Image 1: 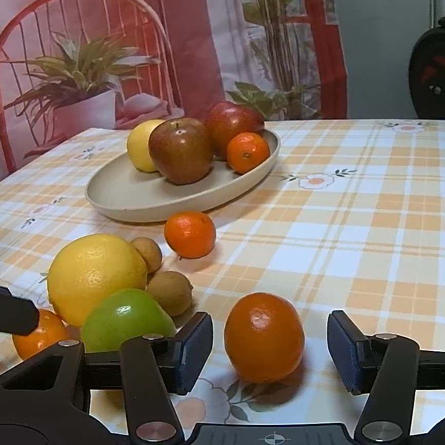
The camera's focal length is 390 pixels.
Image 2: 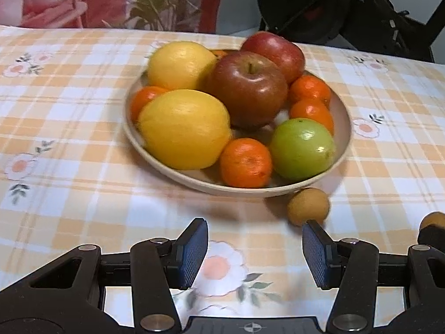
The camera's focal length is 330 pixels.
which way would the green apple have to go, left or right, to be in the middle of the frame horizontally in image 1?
right

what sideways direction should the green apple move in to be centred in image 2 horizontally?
left

